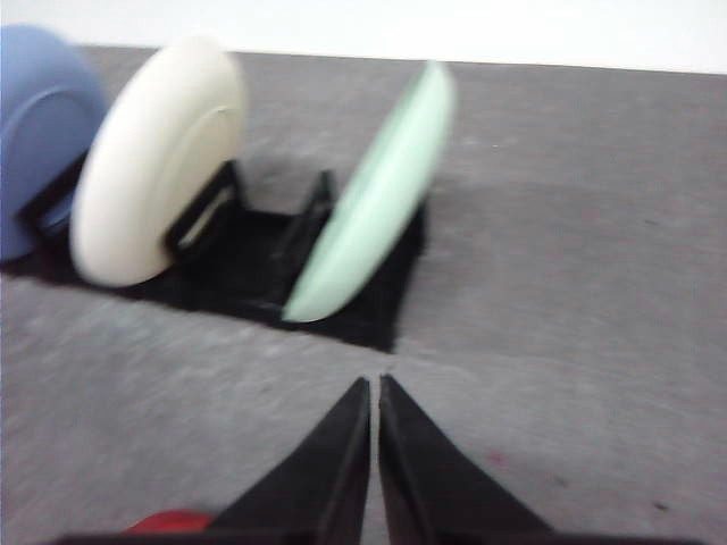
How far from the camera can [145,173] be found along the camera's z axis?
0.302 meters

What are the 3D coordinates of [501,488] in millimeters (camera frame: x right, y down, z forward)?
(19, 33, 77)

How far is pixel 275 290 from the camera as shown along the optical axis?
38.4cm

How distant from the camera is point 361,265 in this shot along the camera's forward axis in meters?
0.272

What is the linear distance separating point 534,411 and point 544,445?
0.075ft

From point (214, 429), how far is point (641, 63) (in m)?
0.626

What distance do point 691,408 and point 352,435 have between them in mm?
311

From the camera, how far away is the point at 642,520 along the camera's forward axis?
11.06 inches

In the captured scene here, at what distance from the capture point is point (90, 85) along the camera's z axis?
0.405 meters

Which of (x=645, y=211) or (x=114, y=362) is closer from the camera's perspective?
(x=114, y=362)

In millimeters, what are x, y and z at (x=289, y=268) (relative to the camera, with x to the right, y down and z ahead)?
(-60, -2, 364)

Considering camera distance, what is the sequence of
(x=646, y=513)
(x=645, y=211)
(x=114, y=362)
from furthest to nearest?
(x=645, y=211) > (x=114, y=362) > (x=646, y=513)

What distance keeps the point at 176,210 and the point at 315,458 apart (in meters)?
0.316

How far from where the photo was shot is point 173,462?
0.327m

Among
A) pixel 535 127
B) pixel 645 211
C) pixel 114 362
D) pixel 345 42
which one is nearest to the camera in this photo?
pixel 114 362

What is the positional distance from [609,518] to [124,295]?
15.02 inches

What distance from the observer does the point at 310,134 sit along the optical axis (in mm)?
590

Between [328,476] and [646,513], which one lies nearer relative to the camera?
[328,476]

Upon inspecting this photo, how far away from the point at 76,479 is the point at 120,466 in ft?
0.089

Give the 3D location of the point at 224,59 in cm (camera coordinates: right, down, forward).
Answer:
(-9.9, -14.1, 34.3)

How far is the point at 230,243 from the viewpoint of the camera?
0.458m

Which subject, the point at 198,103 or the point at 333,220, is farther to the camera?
the point at 333,220

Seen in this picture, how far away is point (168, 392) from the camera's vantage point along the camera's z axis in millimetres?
364
